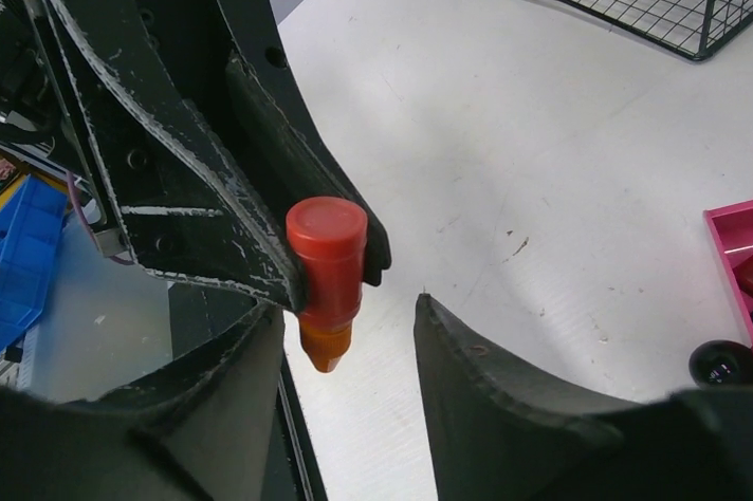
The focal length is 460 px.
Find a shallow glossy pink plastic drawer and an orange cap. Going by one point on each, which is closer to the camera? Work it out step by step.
Shallow glossy pink plastic drawer: at (746, 223), depth ≈ 25.4 cm
Orange cap: at (325, 220), depth ≈ 11.9 cm
Depths: 11.9 < 25.4
Closer: orange cap
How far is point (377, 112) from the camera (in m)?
0.519
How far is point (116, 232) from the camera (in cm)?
16.5
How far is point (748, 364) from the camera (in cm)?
22.3
